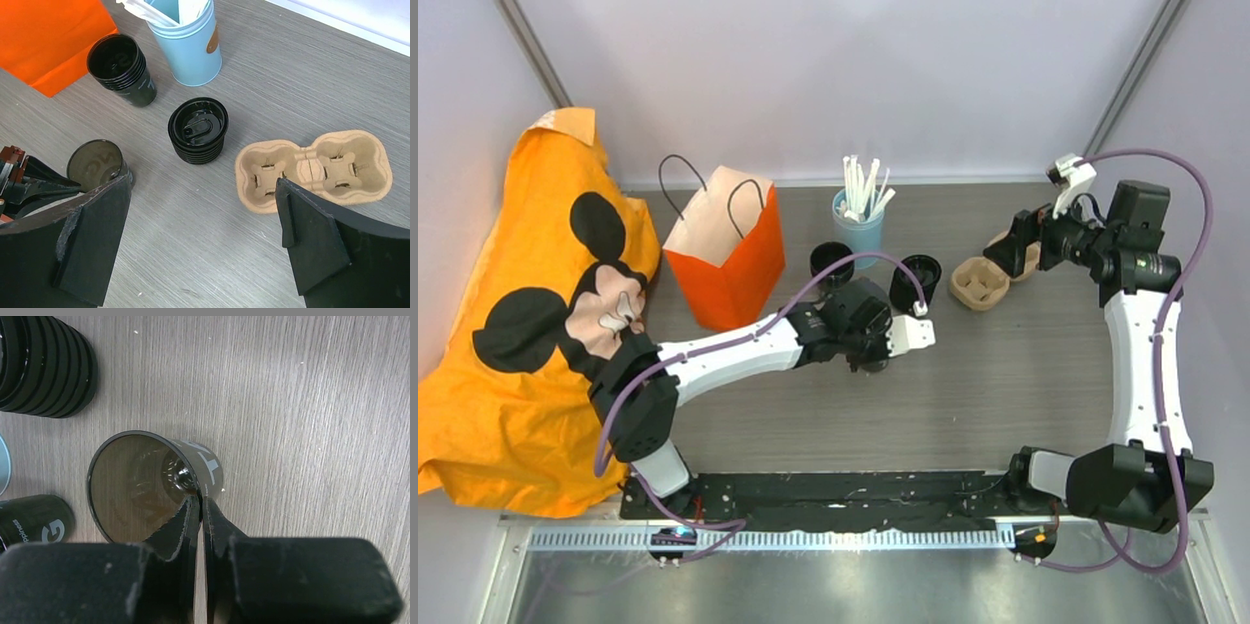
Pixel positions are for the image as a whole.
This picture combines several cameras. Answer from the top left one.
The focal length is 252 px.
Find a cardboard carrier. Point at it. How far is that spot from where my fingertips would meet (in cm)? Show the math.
Where the fingertips would meet: at (201, 184), depth ≈ 14.9 cm
Cardboard carrier: at (314, 170), depth ≈ 35.9 cm
Forward = object depth − fingertip depth = 35.9 − 14.9 = 21.0 cm
Right of the fingertips ≈ 15.8 cm
Down from the fingertips ≈ 0.6 cm
Distance = √(forward² + right² + down²) = √(21.0² + 15.8² + 0.6²) = 26.3 cm
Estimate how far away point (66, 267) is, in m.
0.083
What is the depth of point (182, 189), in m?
0.448
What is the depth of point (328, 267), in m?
0.084
